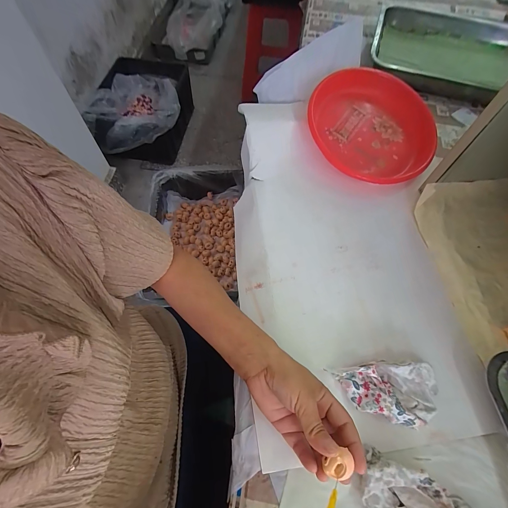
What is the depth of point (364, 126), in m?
0.455
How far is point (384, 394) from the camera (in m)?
0.300
